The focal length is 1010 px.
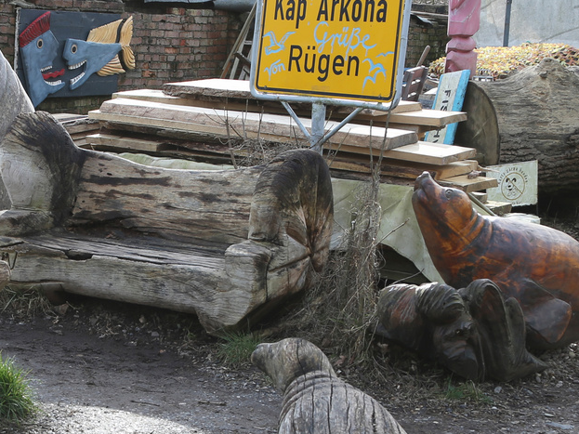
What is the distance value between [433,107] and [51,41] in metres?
4.26

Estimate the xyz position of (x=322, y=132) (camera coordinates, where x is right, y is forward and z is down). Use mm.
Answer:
(178, 5780, -467)

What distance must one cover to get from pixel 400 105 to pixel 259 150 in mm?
1044

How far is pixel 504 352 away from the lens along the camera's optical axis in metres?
4.80

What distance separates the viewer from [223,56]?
44.4 ft

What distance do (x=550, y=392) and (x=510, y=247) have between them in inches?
28.5

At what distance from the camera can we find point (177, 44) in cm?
1277

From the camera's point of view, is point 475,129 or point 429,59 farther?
point 429,59

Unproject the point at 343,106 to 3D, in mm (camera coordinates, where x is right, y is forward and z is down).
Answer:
(322, 6423, -677)

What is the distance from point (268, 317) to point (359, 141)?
1.38 meters

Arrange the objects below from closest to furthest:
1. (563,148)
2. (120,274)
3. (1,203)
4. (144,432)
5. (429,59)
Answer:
(144,432) → (120,274) → (1,203) → (563,148) → (429,59)

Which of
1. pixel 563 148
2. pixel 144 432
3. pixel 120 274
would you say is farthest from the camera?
pixel 563 148

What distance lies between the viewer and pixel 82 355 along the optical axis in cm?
514

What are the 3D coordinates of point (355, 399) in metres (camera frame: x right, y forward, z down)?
(0.22, 3.40, 0.61)

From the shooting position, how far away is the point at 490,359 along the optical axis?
483cm

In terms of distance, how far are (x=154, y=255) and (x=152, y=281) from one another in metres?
0.21

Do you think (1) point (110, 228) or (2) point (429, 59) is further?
(2) point (429, 59)

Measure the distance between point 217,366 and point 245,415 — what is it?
2.25 feet

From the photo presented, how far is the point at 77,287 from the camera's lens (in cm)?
547

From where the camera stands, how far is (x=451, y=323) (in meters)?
4.76

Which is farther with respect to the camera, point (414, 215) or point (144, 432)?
point (414, 215)

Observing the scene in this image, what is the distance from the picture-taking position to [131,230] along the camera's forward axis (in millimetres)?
5976

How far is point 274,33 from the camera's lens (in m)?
5.88
